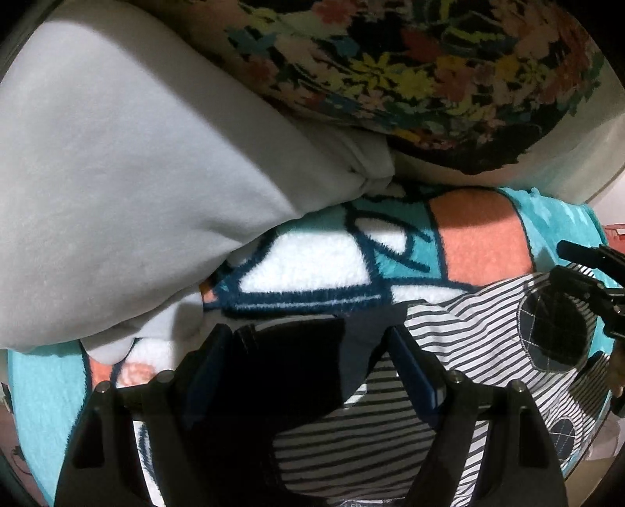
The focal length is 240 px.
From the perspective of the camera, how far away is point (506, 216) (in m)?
0.192

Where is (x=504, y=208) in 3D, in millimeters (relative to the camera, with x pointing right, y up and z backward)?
(213, 59, -196)

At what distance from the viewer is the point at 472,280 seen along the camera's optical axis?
6.17 inches

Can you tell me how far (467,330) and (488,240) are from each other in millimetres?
92

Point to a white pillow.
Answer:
(129, 176)

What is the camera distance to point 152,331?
12.0 cm

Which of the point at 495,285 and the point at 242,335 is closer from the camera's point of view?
the point at 242,335

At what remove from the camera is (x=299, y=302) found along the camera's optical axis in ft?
0.460

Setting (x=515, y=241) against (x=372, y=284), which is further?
(x=515, y=241)

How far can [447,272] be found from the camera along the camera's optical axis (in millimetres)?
157

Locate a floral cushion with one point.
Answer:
(410, 70)

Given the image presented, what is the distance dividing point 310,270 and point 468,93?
0.130 meters

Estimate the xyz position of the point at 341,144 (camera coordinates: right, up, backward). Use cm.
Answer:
(1.7, 6.7, -12.4)

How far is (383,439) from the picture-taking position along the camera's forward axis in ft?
0.311

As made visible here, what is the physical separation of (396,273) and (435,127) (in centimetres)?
9.5

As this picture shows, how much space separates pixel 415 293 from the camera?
0.486ft

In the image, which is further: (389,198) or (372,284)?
(389,198)

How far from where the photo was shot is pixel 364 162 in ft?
0.461

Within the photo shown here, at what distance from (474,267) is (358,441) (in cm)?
15.3

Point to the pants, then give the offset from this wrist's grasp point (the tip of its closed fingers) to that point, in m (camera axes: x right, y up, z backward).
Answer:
[297, 363], offset (-0.007, -0.015, 0.018)
